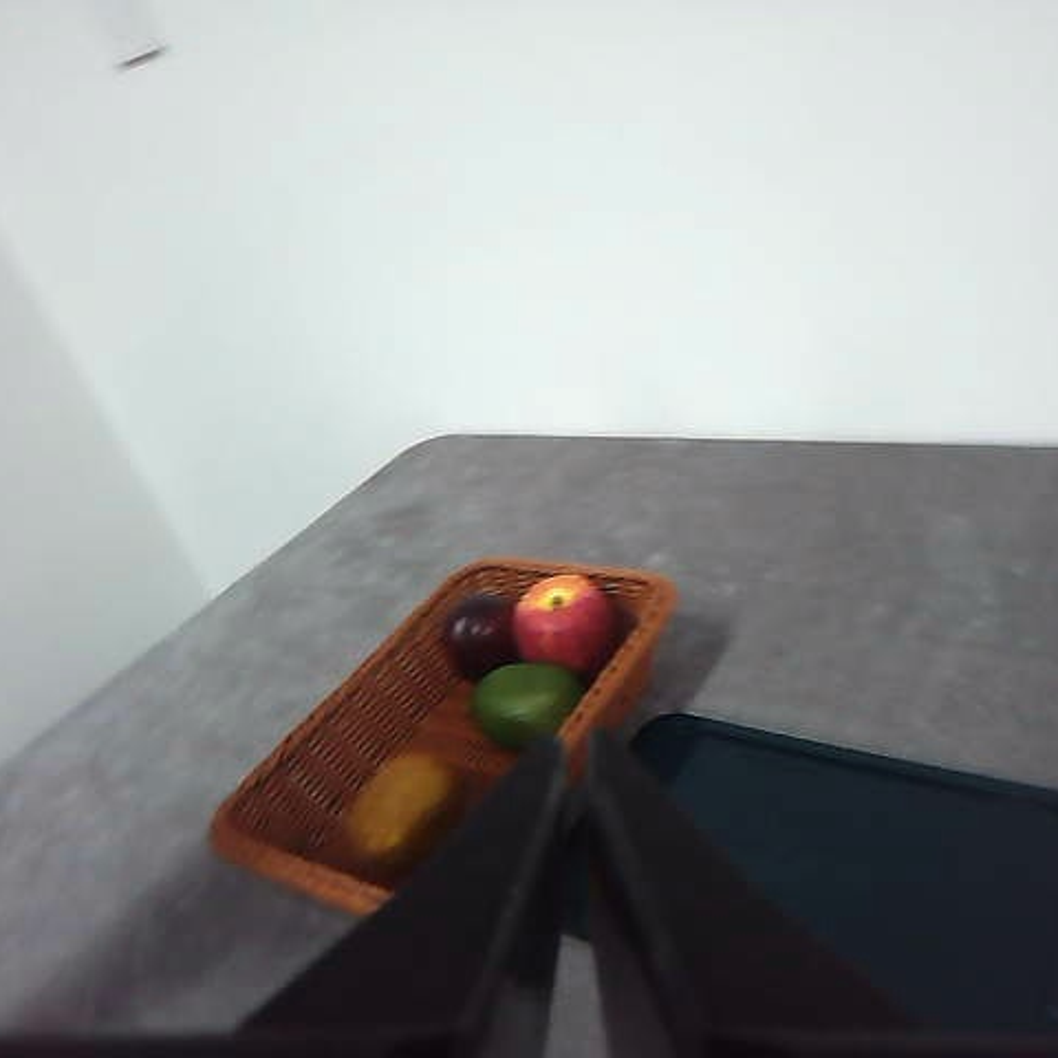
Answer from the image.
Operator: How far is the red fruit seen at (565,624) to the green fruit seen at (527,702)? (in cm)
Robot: Just about 6 centimetres.
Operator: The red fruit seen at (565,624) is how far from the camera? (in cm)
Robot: I'd estimate 64 centimetres.
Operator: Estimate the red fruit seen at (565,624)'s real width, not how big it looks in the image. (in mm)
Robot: 69 millimetres
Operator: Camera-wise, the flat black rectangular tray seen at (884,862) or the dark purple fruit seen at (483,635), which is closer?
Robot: The closer one is the flat black rectangular tray.
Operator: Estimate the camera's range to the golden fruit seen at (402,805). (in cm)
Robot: It's roughly 56 centimetres from the lens.
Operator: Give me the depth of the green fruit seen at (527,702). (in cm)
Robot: It's roughly 61 centimetres from the lens.
